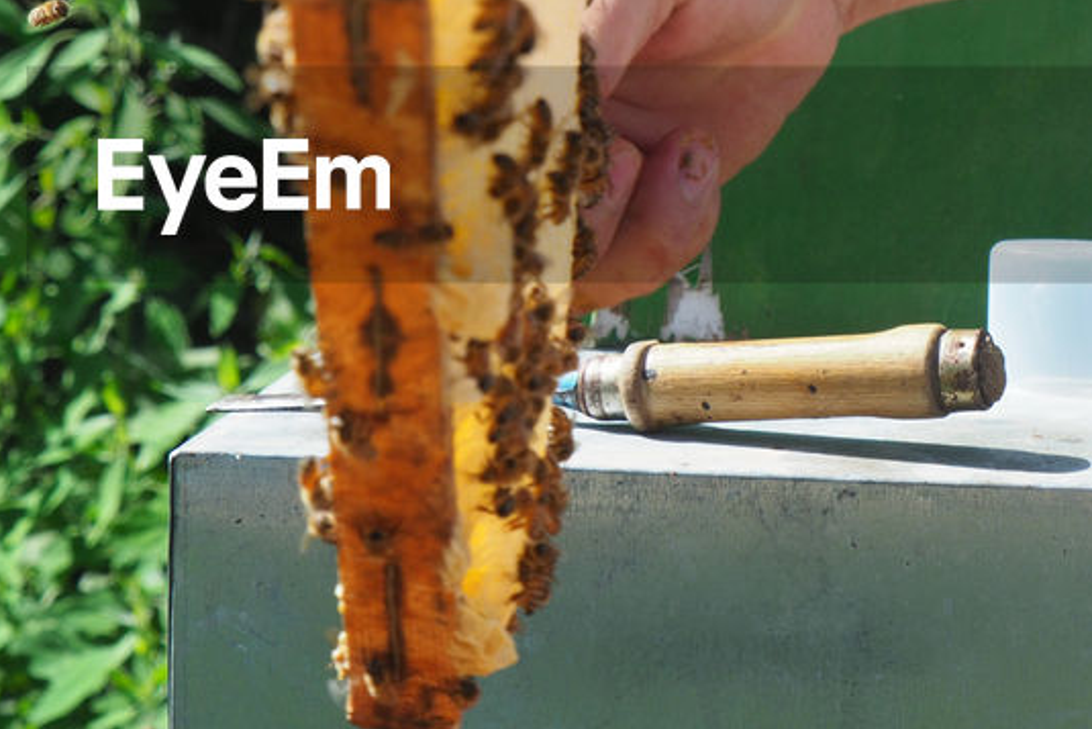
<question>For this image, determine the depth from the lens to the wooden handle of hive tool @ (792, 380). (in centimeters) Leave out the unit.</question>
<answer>103.4</answer>
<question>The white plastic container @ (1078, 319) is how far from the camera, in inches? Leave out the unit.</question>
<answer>45.5</answer>
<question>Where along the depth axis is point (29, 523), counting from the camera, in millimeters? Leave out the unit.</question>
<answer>1549</answer>
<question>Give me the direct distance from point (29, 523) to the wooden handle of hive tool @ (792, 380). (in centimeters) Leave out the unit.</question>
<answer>58.4</answer>
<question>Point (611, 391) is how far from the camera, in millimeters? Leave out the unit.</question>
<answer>1062</answer>
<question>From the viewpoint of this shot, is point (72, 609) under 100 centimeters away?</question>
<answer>no</answer>
